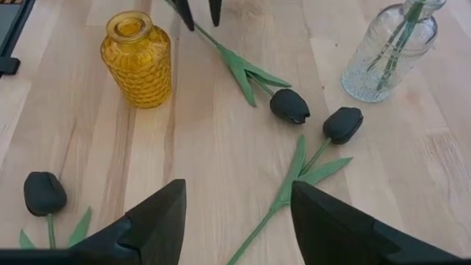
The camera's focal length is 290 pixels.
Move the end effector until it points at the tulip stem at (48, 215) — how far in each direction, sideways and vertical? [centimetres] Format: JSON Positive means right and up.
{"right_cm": -17.2, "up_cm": -11.2}
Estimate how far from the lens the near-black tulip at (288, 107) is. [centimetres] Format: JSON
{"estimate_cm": 31.7}
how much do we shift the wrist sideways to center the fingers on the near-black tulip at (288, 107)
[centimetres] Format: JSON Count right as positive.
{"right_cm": 7.1}
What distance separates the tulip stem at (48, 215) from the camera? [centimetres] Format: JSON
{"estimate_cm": 28.2}
